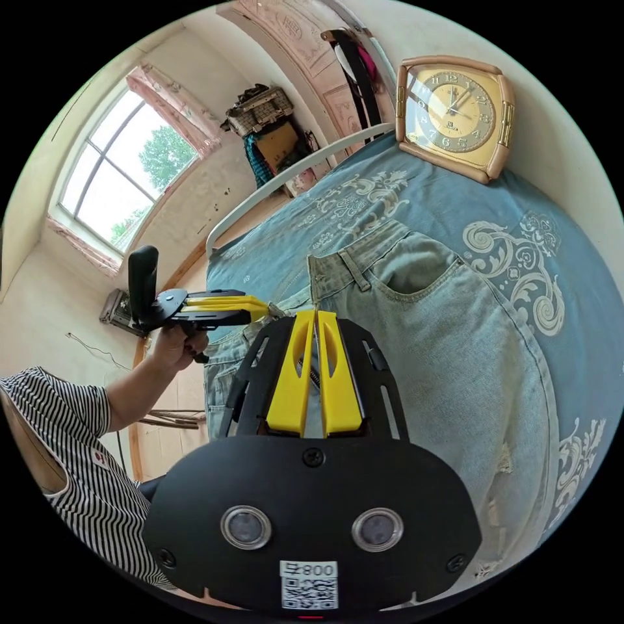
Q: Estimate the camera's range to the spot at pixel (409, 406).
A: Approximately 0.182m.
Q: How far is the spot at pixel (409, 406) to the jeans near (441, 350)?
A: Approximately 0.077m.
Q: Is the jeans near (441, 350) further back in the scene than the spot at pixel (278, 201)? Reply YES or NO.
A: NO.
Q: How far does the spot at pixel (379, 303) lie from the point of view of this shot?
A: Approximately 0.247m.
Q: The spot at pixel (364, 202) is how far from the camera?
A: Approximately 0.373m.
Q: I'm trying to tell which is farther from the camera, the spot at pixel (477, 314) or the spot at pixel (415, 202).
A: The spot at pixel (415, 202).
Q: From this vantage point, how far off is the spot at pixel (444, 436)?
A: Approximately 0.148m.
